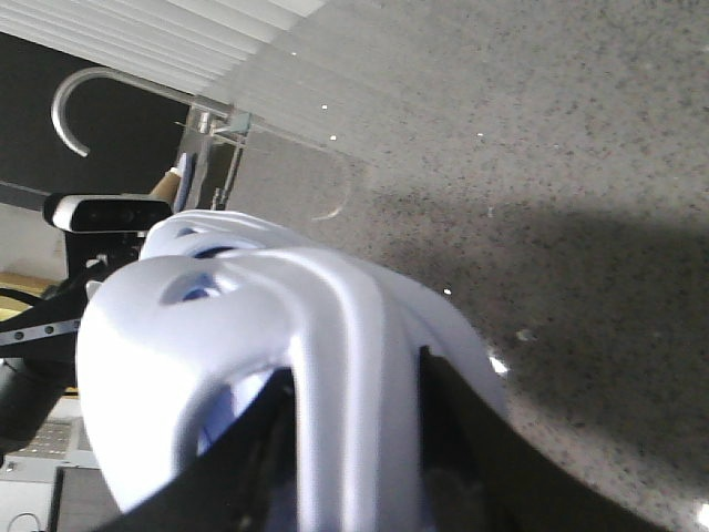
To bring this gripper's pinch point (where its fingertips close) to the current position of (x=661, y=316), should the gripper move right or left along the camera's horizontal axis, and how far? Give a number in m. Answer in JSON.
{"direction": "right", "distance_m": 0.137}

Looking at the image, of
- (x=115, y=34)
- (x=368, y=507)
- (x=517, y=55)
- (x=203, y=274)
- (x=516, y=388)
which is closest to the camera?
(x=368, y=507)

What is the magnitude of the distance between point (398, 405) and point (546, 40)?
13.27 inches

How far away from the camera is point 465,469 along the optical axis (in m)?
0.076

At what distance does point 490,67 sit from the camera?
1.368ft

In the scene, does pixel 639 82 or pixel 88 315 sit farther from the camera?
pixel 639 82

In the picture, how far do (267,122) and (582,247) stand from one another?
797 millimetres

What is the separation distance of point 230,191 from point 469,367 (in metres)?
1.053

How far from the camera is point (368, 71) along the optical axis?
2.079 ft

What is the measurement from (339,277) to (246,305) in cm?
2.2

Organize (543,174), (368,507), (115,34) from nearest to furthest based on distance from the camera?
(368,507) < (543,174) < (115,34)

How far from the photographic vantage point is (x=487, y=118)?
0.404 metres

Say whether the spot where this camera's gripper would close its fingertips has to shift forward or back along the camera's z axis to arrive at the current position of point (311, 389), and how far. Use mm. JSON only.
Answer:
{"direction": "back", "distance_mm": 17}

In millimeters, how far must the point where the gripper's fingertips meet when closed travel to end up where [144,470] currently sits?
53

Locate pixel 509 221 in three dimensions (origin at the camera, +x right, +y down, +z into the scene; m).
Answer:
(0.102, -0.021, 0.355)

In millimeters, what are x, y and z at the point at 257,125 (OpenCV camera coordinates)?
(-183, -250, 1072)

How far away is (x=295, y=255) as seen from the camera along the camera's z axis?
14.5 centimetres

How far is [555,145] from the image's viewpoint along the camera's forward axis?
33.5 centimetres

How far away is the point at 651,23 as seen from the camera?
0.294 metres

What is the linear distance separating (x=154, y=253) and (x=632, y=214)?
234 mm

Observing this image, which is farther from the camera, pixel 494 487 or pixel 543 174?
pixel 543 174

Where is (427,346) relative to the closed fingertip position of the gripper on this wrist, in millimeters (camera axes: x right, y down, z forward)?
(14, -11, 6)

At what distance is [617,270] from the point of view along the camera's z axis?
0.899 feet

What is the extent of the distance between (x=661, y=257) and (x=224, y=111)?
1252mm

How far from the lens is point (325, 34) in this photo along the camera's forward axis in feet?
2.696

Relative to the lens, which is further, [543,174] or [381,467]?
[543,174]

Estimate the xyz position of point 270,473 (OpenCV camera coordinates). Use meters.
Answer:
(-0.012, 0.032, 0.079)
